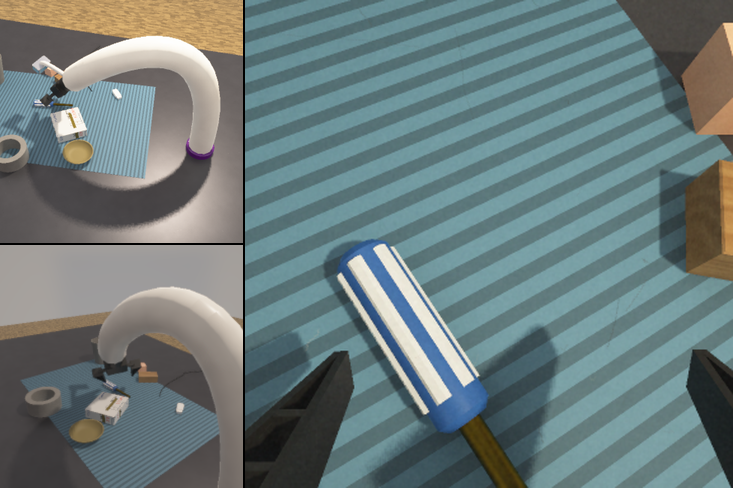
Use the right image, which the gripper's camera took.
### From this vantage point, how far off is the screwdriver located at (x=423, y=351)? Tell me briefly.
Depth: 0.164 metres.

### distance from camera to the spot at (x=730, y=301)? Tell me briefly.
0.211 metres or so.

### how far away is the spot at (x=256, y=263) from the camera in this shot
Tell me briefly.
0.187 metres, roughly.

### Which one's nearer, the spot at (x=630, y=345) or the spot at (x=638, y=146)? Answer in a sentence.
The closer one is the spot at (x=630, y=345).

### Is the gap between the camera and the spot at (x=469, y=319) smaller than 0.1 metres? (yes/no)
no

